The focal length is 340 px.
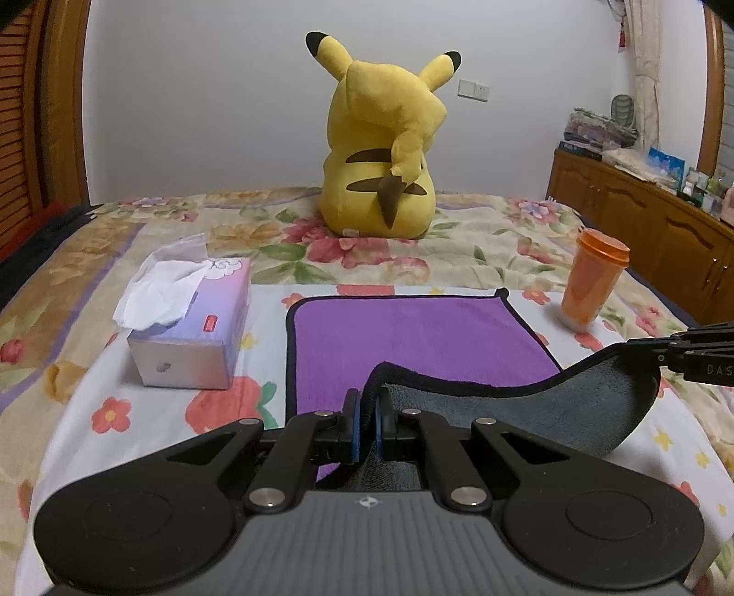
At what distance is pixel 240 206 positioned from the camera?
2.486 feet

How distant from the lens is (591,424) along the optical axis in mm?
202

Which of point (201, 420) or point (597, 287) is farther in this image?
point (597, 287)

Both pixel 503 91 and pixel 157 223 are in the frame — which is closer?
pixel 157 223

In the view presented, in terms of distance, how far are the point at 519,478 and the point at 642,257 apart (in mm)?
1618

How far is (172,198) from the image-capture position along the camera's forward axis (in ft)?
2.471

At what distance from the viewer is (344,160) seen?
610 mm

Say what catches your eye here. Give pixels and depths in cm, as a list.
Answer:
- purple towel (413,335): 37.0 cm
- yellow plush toy (381,142): 57.5 cm
- tissue box (188,330): 25.0 cm
- wooden cabinet (642,216): 110.0 cm
- floral bedspread (482,248): 67.5 cm

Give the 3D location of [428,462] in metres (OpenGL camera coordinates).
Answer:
(0.014, -0.035, -0.076)

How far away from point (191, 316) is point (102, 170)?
5.693ft

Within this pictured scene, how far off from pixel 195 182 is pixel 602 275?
166.6cm

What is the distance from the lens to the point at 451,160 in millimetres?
1605

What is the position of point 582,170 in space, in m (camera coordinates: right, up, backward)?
(1.126, 0.785, -1.441)

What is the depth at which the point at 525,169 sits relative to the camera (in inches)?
66.18

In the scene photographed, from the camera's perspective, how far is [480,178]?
1.687 m

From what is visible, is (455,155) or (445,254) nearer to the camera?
(445,254)

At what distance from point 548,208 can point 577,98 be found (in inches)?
47.35

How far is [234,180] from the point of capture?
1.454 metres
